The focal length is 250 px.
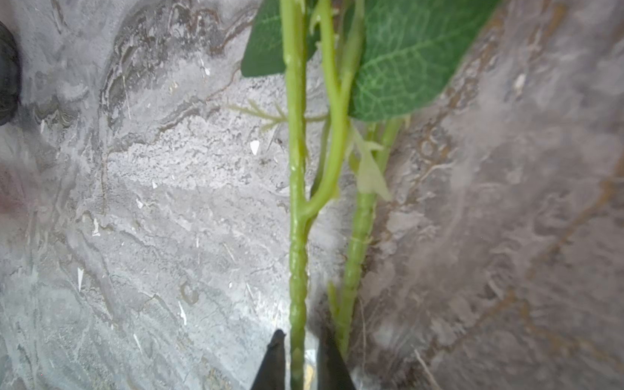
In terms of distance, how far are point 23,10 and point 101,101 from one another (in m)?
0.171

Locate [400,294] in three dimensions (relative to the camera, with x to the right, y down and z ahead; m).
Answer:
(0.030, 0.032, 0.088)

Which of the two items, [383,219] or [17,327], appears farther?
[17,327]

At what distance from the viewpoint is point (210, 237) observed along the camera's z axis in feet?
0.423

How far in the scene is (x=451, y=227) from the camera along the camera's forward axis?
0.081 metres

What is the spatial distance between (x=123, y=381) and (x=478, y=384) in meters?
0.220

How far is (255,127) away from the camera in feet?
0.373

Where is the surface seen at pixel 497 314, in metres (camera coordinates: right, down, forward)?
(0.055, 0.033, 0.076)

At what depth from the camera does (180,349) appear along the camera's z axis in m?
0.143

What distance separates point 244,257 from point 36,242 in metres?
0.267

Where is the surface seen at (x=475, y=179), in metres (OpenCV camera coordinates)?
(0.049, -0.004, 0.078)

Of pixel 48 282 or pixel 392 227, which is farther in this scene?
pixel 48 282

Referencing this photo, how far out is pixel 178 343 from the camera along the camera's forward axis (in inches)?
5.65

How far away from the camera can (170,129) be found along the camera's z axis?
0.140 metres

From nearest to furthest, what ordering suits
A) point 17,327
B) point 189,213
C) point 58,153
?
1. point 189,213
2. point 58,153
3. point 17,327

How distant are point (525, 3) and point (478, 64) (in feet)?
0.054

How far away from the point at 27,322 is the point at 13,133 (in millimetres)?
189

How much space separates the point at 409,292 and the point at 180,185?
124 mm

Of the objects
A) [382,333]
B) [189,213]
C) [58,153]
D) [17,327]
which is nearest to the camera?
[382,333]

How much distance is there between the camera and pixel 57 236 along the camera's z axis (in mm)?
214

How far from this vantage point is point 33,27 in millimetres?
222

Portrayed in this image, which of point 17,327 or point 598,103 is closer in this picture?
point 598,103

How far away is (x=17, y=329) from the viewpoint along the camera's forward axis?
27.3cm
